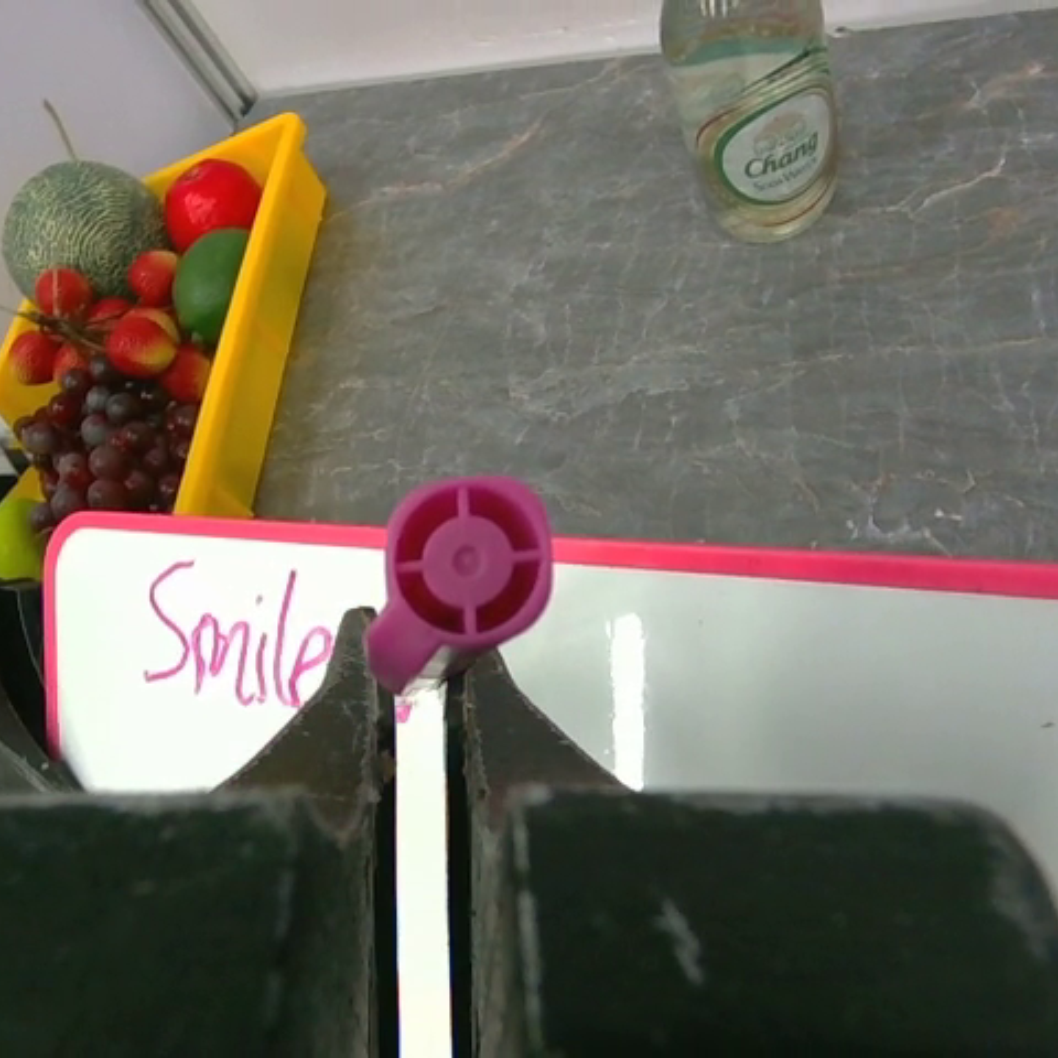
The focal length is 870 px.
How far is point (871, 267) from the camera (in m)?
0.40
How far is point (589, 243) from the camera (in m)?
0.49
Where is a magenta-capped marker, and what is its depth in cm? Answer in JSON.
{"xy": [468, 538], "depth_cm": 8.9}
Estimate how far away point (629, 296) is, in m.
0.46
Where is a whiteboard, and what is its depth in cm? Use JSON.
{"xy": [981, 684], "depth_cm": 14.6}
